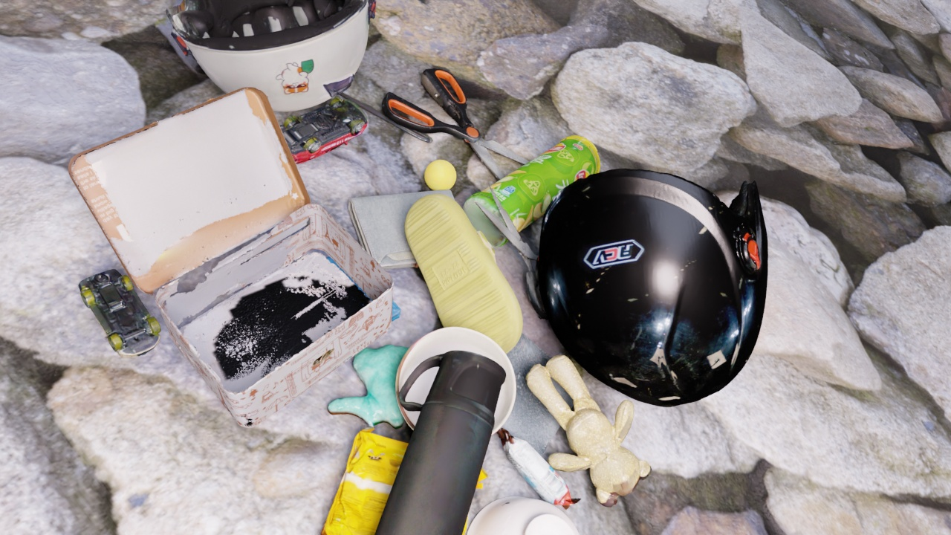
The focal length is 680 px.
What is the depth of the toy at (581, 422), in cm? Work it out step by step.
Edges: (564, 355), (607, 506)
Actual span across the line of sight ≈ 16.0 cm
Span in the image = √((607 − 564)² + (506 − 355)²) = 157 px
Distance from the camera = focal length × actual span / span in the image = 680 × 16.0 / 157 = 69.3 cm
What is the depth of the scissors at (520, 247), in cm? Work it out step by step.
Edges: (479, 200), (544, 317)
Actual span across the line of sight ≈ 15.7 cm
Span in the image = √((544 − 479)² + (317 − 200)²) = 134 px
Distance from the camera = focal length × actual span / span in the image = 680 × 15.7 / 134 = 79.7 cm
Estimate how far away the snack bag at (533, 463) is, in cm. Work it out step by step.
Edges: (498, 430), (569, 507)
Actual span across the line of sight ≈ 10.1 cm
Span in the image = √((569 − 498)² + (507 − 430)²) = 105 px
Distance from the camera = focal length × actual span / span in the image = 680 × 10.1 / 105 = 65.4 cm
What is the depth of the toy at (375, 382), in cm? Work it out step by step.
Edges: (369, 348), (369, 426)
Actual span across the line of sight ≈ 7.7 cm
Span in the image = 426 − 348 = 78 px
Distance from the camera = focal length × actual span / span in the image = 680 × 7.7 / 78 = 67.1 cm
